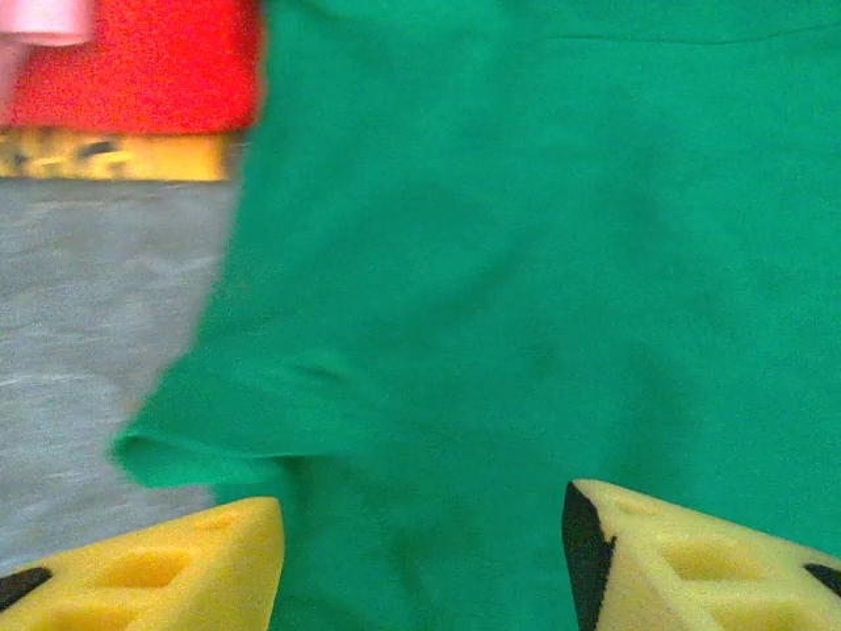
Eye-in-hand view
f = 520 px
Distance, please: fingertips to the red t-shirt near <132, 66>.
about 136 mm
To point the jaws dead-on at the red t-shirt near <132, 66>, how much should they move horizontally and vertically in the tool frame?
79 mm left / 73 mm up
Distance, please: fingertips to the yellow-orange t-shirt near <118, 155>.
about 136 mm
